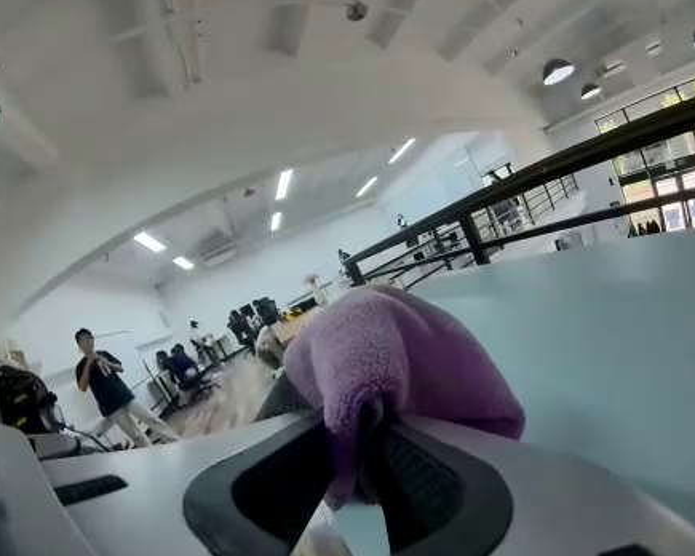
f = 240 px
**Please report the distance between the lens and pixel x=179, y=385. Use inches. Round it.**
About 137 inches

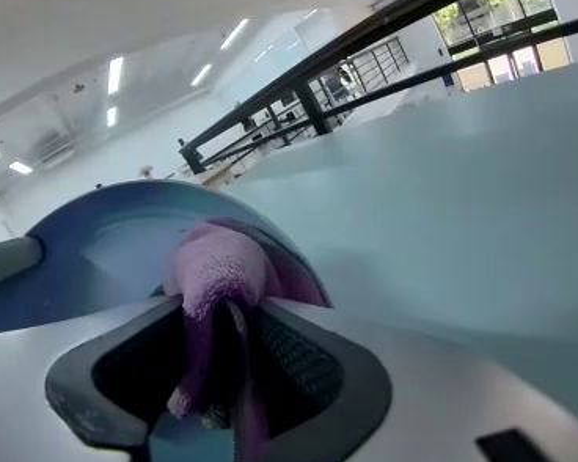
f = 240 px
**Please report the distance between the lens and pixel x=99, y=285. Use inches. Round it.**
About 5 inches

